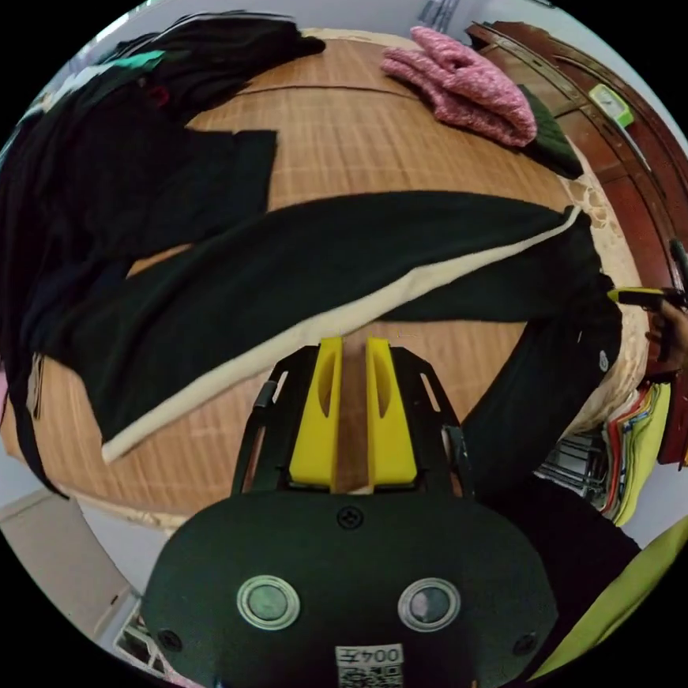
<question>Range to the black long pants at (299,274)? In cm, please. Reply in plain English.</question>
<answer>About 23.1 centimetres from the camera.</answer>
